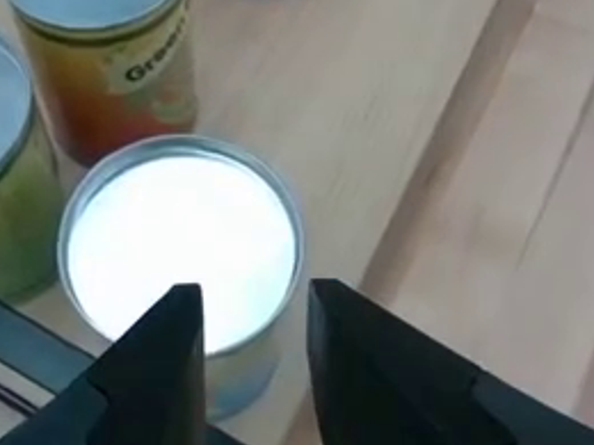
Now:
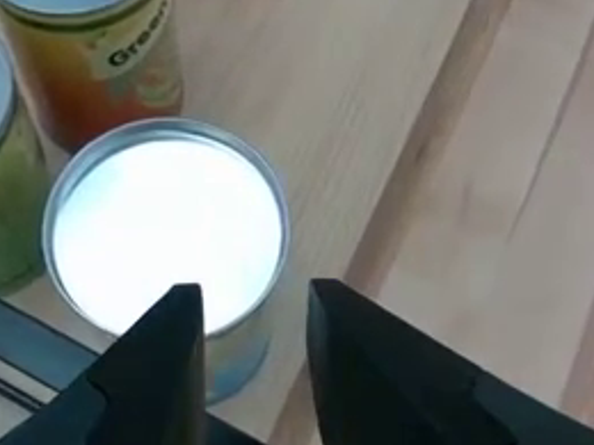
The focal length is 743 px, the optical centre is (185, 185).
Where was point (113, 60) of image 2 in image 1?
[129, 75]
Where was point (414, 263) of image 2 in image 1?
[423, 286]
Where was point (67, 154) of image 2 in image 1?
[82, 168]
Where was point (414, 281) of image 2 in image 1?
[423, 304]
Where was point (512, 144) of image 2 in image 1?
[523, 169]
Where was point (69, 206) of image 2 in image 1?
[84, 219]
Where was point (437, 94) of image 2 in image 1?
[449, 117]
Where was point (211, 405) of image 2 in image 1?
[218, 419]
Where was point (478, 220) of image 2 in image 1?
[488, 243]
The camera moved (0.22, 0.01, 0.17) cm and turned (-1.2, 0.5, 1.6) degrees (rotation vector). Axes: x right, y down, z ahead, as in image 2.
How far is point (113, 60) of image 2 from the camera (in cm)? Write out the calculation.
Match in image 1: (129, 75)
Lens distortion: small
With the camera's turn undone = (129, 75) rotated by (1.2, -0.5, -1.6) degrees = (119, 61)
Shift in x = 119 - 113 = 6 px, too small to triangulate
Depth by eye ~ 26.4 cm
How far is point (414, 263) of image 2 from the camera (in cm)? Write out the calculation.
Match in image 1: (423, 286)
Lens distortion: small
With the camera's turn undone = (423, 286) rotated by (1.2, -0.5, -1.6) degrees = (418, 263)
Shift in x = 418 - 414 = 4 px, too small to triangulate
Depth by eye ~ 34.8 cm
